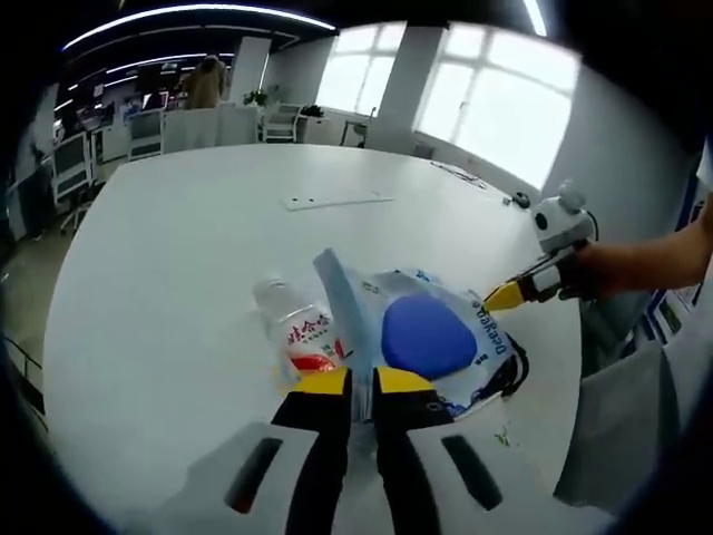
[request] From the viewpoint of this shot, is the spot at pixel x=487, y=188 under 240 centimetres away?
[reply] Yes.
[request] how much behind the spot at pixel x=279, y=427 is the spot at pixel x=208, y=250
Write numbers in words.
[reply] Twenty centimetres.
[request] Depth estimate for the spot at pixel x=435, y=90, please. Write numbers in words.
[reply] Two hundred twenty-one centimetres.
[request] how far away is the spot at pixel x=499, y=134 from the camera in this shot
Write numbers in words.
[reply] One hundred ninety centimetres.
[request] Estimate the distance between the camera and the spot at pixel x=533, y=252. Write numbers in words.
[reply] Sixty-three centimetres.
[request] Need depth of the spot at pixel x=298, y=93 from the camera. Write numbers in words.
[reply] Three hundred ninety-six centimetres.
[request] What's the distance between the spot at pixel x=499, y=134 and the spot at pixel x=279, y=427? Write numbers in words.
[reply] Two hundred seventy-six centimetres.
